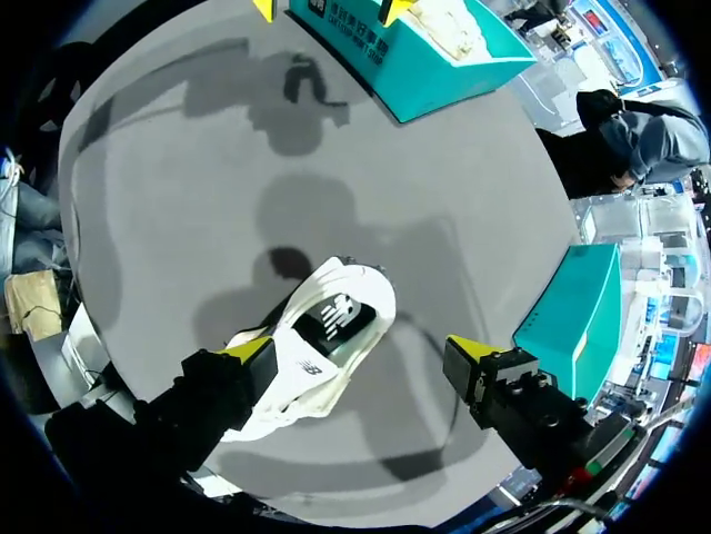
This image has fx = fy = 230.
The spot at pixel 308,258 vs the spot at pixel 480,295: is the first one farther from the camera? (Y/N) N
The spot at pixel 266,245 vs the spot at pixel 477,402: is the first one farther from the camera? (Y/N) Y
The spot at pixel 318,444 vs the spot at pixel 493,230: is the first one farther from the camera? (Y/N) N
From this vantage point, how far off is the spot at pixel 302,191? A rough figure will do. 28 cm
